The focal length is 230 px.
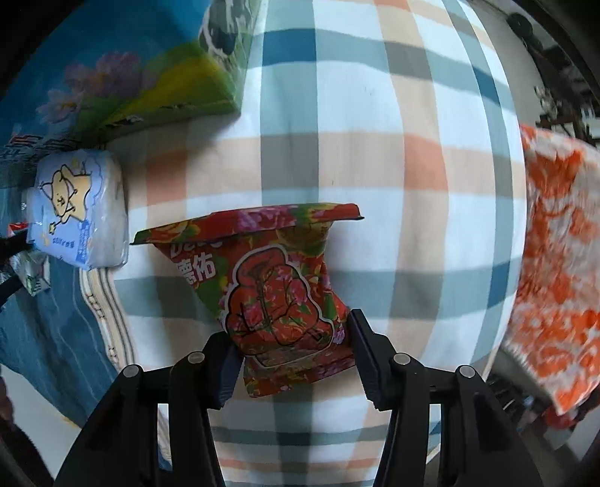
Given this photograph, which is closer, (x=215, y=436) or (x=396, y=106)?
(x=396, y=106)

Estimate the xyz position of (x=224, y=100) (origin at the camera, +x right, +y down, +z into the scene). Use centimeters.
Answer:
(-3.4, -7.1, 8.5)

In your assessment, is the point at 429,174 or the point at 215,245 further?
the point at 429,174

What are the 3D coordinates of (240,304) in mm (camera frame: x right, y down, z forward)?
(-22, 19, 85)

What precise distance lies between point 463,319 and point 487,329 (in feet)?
0.112

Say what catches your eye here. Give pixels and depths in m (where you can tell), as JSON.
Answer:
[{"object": "red floral tissue packet", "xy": [274, 285], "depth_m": 0.088}, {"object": "cartoon star", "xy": [79, 210]}, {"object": "orange patterned towel", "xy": [555, 262]}, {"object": "plaid cloth", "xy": [375, 150], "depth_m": 0.105}]

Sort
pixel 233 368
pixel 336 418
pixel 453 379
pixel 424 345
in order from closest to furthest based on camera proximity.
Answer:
pixel 453 379, pixel 233 368, pixel 424 345, pixel 336 418

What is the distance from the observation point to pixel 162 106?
0.076 meters

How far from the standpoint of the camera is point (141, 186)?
0.113 meters

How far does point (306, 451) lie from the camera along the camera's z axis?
0.542 ft

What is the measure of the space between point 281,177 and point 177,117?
2.62 inches

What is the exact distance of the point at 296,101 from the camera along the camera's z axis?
101mm

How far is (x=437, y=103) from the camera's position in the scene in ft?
0.321

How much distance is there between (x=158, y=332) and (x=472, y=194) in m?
0.227

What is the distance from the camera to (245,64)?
0.300 ft

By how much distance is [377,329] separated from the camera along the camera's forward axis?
12.7 centimetres

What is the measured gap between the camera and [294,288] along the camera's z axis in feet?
0.299

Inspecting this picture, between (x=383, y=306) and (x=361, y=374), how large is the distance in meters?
0.050
